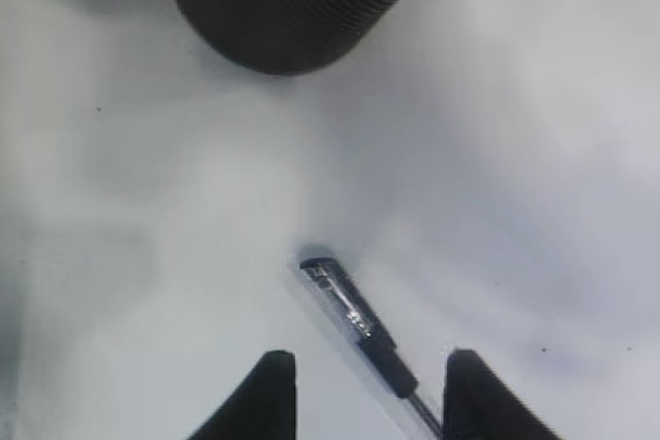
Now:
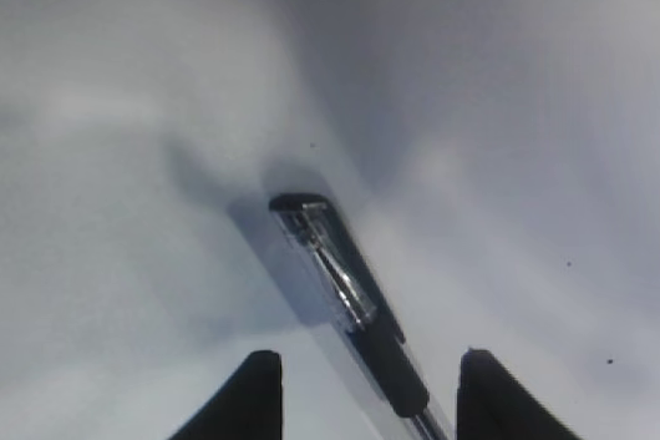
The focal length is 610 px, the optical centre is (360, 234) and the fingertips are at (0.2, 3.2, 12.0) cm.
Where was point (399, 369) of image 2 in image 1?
[393, 362]
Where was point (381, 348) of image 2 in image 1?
[380, 352]
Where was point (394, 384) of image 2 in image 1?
[391, 373]
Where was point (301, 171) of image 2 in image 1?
[320, 245]
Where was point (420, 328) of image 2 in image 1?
[405, 338]
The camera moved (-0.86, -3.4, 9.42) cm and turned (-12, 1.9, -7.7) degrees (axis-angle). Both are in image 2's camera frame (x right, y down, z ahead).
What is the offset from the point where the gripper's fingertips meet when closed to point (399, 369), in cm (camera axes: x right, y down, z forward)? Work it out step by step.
Same point in image 1: (393, 362)
Lens distortion: small
Corrected for the turn = (393, 362) rotated by (12, -1.9, 7.7) degrees = (364, 235)
Disparity in y = 235 - 369 = -134 px
Pixels from centre = 235 - 234 = 1 px
Depth = (focal length * move down - pixels from centre * move ahead) / disparity = (610 * (-3.4) - 1 * 9.42) / (-134) = (-2074 - 9.42) / (-134) = -2083.42 / (-134) = 15.5 cm
Right of the camera = (x - centre x) * depth / focal length = (399 - 360) * 15.5 / 610 = 1.0 cm
Down from the camera = (y - centre y) * depth / focal length = (369 - 234) * 15.5 / 610 = 3.4 cm
Offset = (right, down, depth) - fingertips = (1.0, 3.4, 15.5) - (0.2, 3.2, 12.0) = (0.8, 0.2, 3.5) cm
Between the fingers? no
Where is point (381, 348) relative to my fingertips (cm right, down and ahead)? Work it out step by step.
Same point in image 1: (380, 352)
Lens distortion: small
Corrected for the turn = (380, 352) rotated by (12, -1.9, 7.7) degrees = (352, 223)
Disparity in y = 223 - 348 = -125 px
Pixels from centre = 223 - 234 = -11 px
Depth = (focal length * move down - pixels from centre * move ahead) / disparity = (610 * (-3.4) - (-11) * 9.42) / (-125) = (-2074 - (-103.62)) / (-125) = -1970.38 / (-125) = 15.8 cm
Right of the camera = (x - centre x) * depth / focal length = (381 - 360) * 15.8 / 610 = 0.5 cm
Down from the camera = (y - centre y) * depth / focal length = (348 - 234) * 15.8 / 610 = 3.0 cm
Offset = (right, down, depth) - fingertips = (0.5, 3.0, 15.8) - (0.2, 3.2, 12.0) = (0.3, -0.2, 3.8) cm
Between the fingers? no
